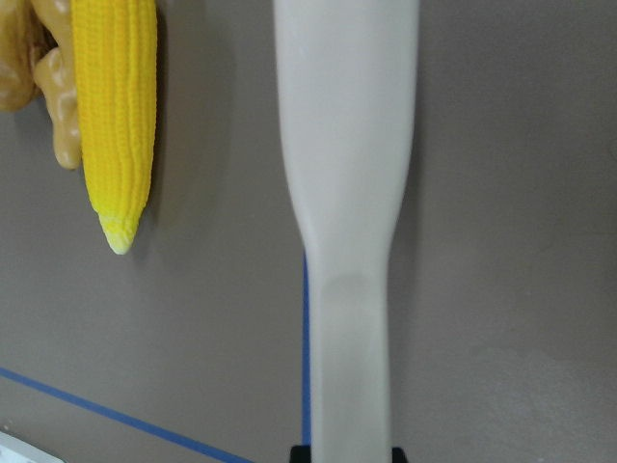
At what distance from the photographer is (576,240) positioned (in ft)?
0.744

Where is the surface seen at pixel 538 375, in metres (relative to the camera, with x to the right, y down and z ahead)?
(0.128, 0.082, 0.249)

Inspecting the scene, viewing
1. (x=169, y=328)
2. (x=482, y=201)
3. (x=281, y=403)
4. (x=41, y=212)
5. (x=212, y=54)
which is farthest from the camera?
(x=41, y=212)

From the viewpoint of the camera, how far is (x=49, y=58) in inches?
12.28

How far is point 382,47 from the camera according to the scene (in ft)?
0.431

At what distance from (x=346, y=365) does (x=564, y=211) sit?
159mm

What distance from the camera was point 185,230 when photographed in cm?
33.2

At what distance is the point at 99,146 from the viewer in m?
0.282

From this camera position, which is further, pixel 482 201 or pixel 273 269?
pixel 273 269

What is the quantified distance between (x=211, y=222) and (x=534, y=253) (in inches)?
8.20

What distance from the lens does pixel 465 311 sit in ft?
0.848

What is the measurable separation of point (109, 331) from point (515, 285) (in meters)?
0.332

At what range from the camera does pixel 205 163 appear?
31.1cm

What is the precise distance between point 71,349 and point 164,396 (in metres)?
0.113

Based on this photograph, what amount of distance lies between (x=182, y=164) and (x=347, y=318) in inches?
8.85

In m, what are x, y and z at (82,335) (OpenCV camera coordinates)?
(-0.210, 0.097, 0.412)

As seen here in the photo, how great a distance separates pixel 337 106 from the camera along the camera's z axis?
132 millimetres

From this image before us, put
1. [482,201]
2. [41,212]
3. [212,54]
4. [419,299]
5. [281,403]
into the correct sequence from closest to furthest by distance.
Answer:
[482,201] → [419,299] → [212,54] → [281,403] → [41,212]

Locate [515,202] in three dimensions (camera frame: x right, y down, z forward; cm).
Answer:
(10.8, -1.5, 23.5)

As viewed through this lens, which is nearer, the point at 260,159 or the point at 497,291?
the point at 497,291

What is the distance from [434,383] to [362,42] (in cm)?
21.8

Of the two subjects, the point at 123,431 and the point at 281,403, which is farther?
the point at 123,431

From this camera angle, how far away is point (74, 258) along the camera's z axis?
1.288ft
